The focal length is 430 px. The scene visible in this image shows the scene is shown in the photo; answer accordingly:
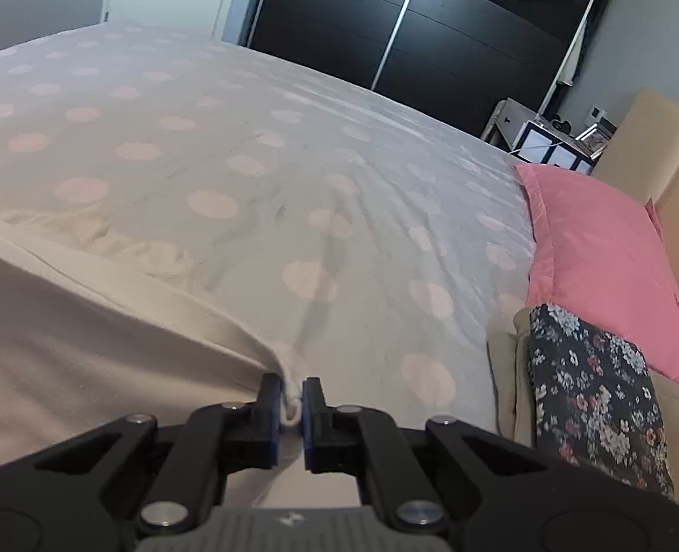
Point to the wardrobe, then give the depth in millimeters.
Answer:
(447, 7), 2008 millimeters

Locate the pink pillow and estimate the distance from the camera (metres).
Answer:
(598, 263), 0.751 metres

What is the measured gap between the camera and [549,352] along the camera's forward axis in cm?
45.7

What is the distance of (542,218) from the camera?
38.63 inches

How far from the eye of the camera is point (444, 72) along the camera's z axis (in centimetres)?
221.7

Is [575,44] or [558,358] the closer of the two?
[558,358]

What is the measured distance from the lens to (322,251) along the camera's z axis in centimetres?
60.7

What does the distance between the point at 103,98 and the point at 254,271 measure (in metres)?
0.575

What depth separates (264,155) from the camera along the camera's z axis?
0.777 m

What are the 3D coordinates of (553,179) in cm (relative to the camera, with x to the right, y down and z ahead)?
(58.8, -26.1, 106.9)

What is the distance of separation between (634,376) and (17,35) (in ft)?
9.070

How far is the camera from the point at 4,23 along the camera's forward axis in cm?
144.2

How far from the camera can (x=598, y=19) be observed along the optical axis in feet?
6.098

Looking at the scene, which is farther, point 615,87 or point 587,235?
point 615,87

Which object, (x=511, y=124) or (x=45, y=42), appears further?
(x=511, y=124)

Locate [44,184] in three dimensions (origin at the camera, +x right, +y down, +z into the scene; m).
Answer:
(-0.404, -0.130, 0.494)

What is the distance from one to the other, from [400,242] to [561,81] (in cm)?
211.1

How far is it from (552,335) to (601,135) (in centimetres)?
158.0

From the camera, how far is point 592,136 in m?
1.637
